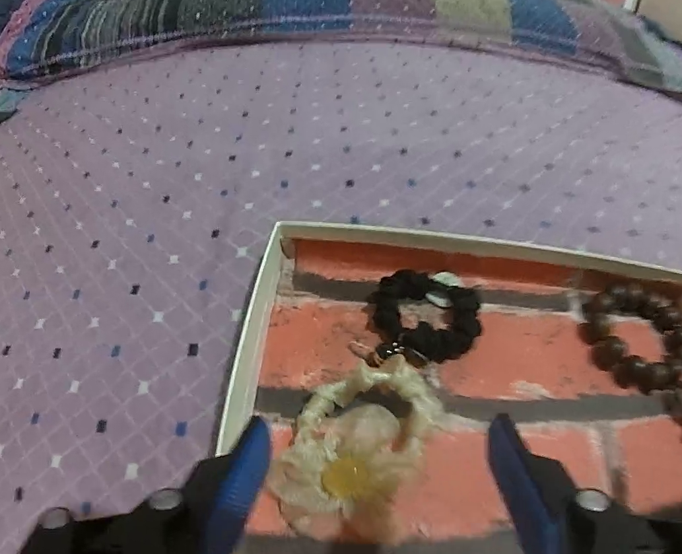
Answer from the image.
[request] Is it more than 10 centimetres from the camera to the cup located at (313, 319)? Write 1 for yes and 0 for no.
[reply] I don't see any cup in this image.
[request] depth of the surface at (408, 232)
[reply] 25 centimetres
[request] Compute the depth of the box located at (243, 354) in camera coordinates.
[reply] 19 centimetres
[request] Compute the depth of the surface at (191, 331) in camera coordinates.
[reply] 24 centimetres
